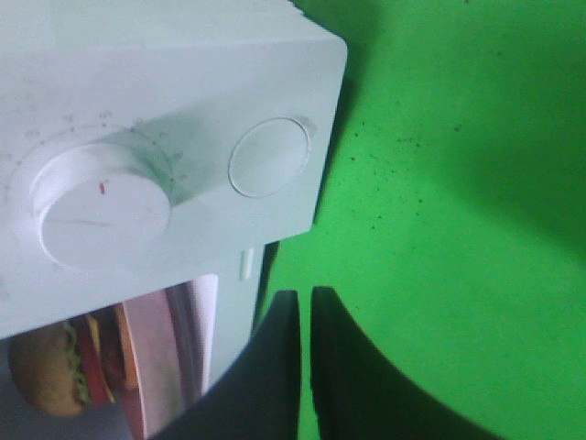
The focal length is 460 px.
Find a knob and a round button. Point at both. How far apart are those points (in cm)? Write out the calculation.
Knob: at (101, 206), depth ≈ 12.8 cm
Round button: at (267, 159), depth ≈ 16.9 cm
Gap in the image plane ≈ 4.7 cm
Depth gap = 16.9 − 12.8 = 4.1 cm
Total distance = √(gap in the image plane² + depth gap²) = √(4.7² + 4.1²) = 6.2 cm
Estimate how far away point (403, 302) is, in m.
0.189
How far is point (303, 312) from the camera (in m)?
0.102
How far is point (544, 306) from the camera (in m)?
0.140
